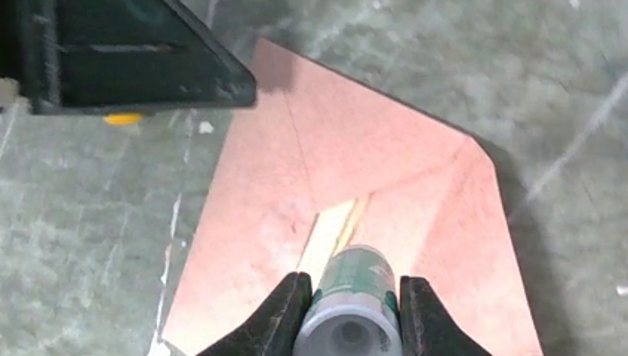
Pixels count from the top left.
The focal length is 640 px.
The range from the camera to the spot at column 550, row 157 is 0.236 meters.
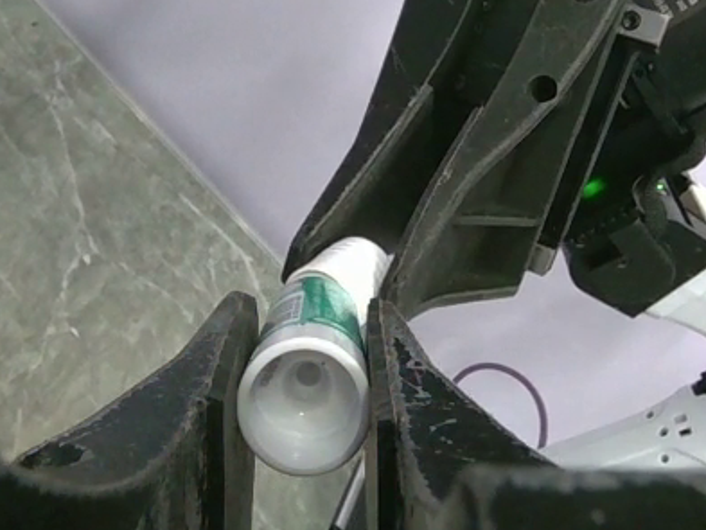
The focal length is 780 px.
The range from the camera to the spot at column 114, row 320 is 0.652 meters.
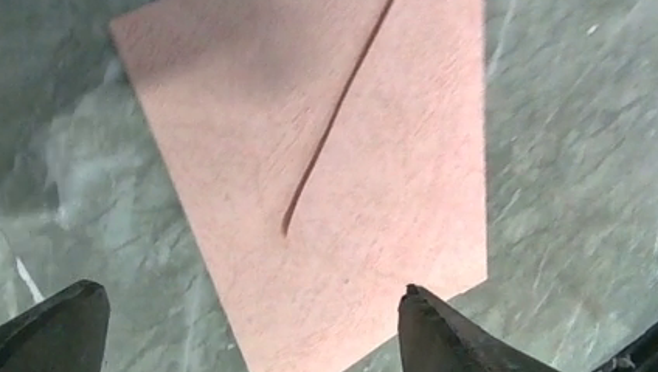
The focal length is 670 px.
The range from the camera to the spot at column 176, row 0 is 0.155 meters.
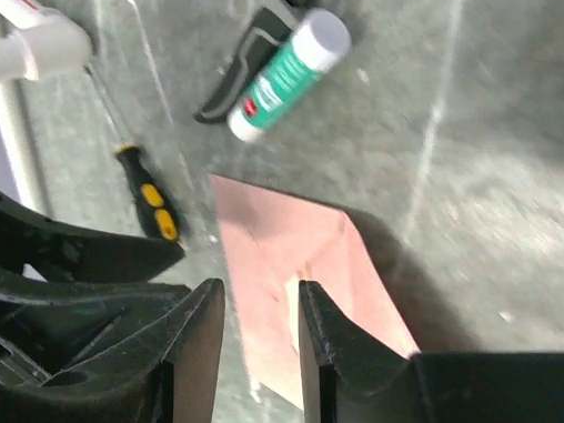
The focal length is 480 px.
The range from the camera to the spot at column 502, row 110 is 0.157 meters.
